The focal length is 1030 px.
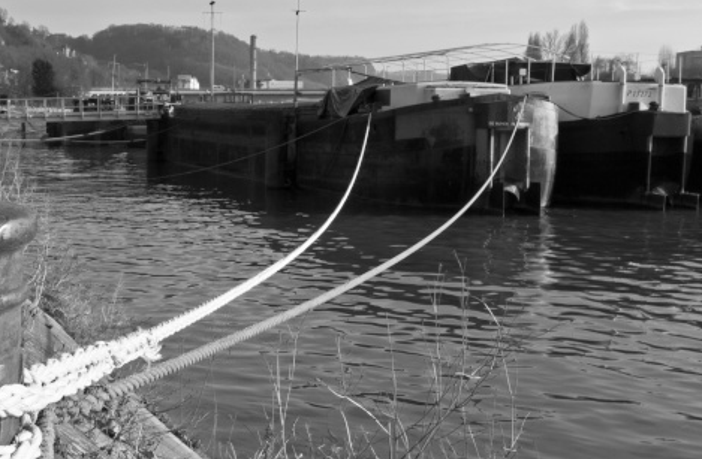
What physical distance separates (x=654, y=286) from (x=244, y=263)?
19.9ft

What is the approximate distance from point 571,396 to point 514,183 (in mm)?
14957

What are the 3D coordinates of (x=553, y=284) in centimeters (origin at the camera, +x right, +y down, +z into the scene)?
(278, 77, 1435)

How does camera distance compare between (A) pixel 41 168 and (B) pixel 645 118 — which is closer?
(B) pixel 645 118

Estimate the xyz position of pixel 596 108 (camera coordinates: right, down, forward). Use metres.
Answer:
(6.18, -3.05, 26.53)

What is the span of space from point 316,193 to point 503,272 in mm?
14654

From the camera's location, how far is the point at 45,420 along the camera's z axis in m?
2.79

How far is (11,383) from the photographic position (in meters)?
2.47

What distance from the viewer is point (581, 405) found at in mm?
8207

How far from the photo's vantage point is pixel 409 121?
24381 mm

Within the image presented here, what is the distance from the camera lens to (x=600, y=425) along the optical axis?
7.72 m

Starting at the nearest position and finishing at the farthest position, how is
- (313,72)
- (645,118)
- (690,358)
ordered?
(690,358)
(645,118)
(313,72)

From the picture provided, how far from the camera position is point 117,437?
4.20m

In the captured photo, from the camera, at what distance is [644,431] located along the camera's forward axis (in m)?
7.64

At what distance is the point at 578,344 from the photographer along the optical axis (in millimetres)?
10505

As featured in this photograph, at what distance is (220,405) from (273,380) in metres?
0.59

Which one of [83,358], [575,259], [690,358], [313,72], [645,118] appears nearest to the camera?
[83,358]

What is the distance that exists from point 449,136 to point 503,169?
1421mm

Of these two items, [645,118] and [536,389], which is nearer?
[536,389]

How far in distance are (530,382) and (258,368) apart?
2.33m

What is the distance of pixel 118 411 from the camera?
462cm

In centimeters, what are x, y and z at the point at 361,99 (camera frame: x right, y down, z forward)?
(27, -348, 2772)

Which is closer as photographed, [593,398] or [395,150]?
[593,398]
